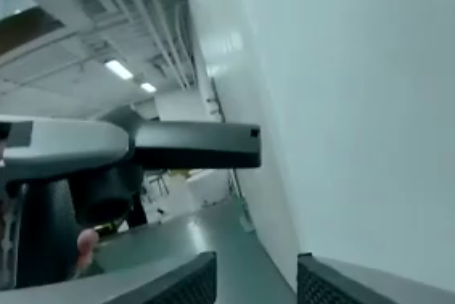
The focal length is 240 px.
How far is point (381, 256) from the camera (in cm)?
29.6
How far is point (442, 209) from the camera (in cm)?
18.5
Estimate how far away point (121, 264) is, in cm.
177.2
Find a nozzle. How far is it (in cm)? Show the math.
Position in the image: (196, 140)
Edges: (197, 123), (197, 168)
Size in pixels = 168 − 123 = 45 px
Actual size ≈ 3.5 cm
Depth = focal length × actual size ÷ size in pixels = 240 × 3.5 ÷ 45 = 18.7 cm
